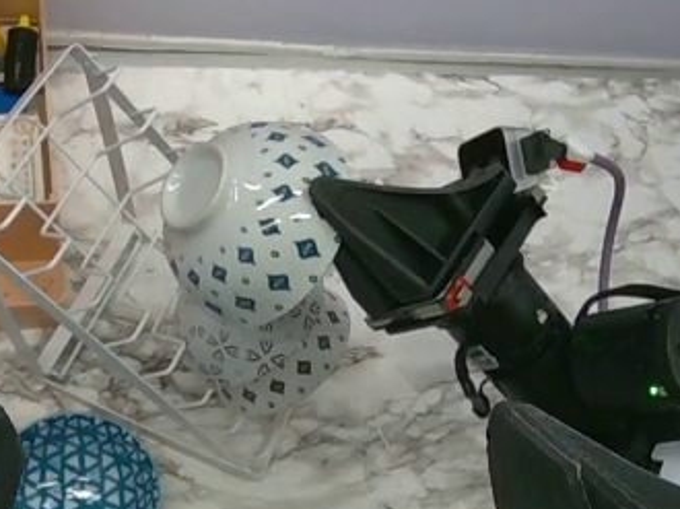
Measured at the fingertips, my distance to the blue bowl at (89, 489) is 44 cm.
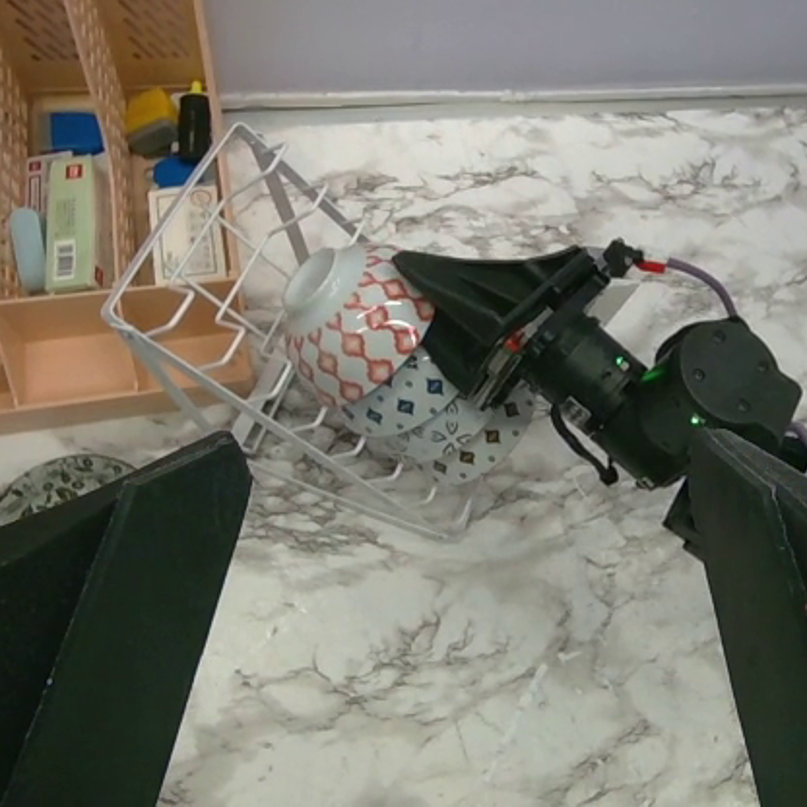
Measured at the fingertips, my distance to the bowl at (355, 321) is 31 cm.
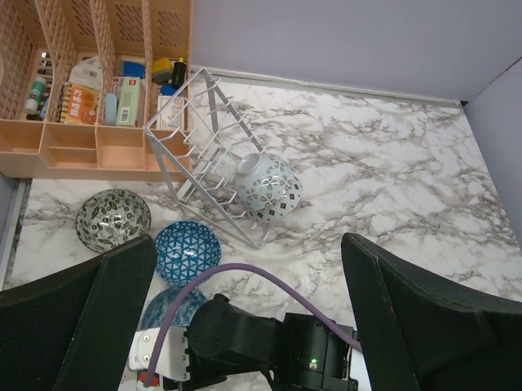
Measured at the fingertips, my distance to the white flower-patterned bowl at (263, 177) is 38 cm.
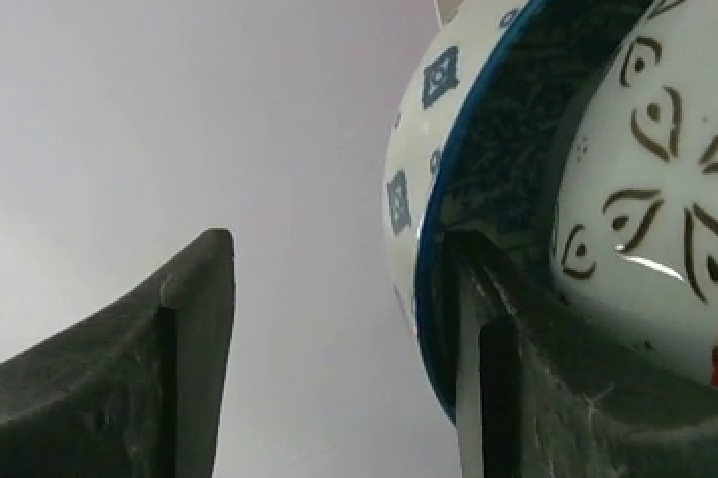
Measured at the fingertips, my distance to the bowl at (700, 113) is 8 cm.
